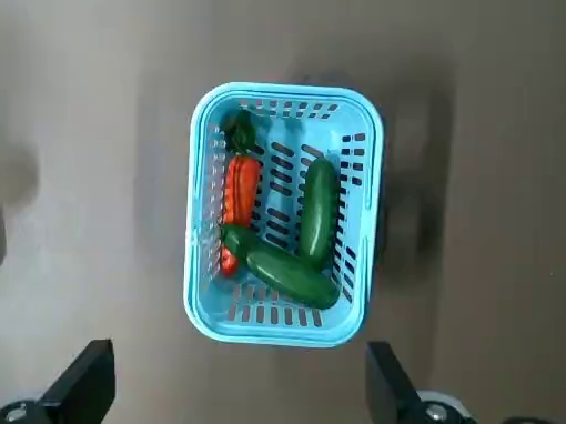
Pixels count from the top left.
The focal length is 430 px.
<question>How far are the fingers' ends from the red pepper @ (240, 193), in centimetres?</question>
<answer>40.9 centimetres</answer>
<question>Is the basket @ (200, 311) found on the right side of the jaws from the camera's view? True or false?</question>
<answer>false</answer>
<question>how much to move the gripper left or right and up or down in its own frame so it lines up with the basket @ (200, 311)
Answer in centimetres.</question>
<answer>left by 6.4 centimetres and down by 10.6 centimetres</answer>
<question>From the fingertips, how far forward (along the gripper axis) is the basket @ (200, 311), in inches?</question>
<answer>11.7 inches</answer>
